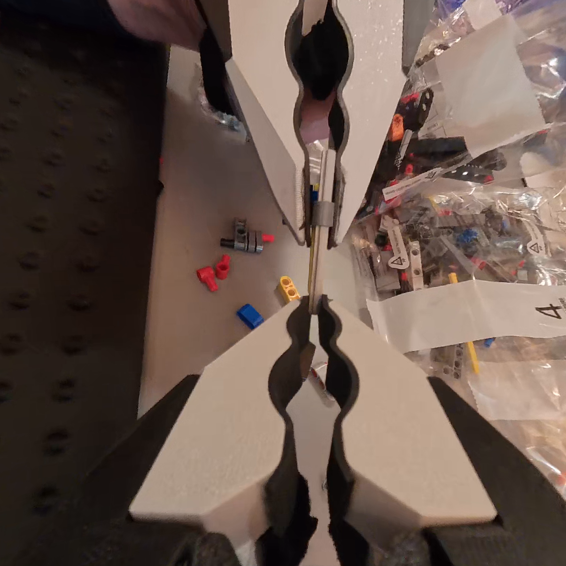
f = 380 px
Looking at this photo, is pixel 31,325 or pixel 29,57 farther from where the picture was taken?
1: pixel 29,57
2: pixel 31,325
1: pixel 29,57
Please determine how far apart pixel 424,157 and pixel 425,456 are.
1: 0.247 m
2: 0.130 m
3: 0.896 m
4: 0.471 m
1: 0.247 m
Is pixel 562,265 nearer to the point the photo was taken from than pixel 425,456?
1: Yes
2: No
2: No
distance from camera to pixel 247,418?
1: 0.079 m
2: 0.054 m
1: 0.079 m
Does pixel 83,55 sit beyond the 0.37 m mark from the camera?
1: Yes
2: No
2: No
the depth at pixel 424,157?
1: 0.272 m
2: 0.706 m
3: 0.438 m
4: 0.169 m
1: 0.272 m
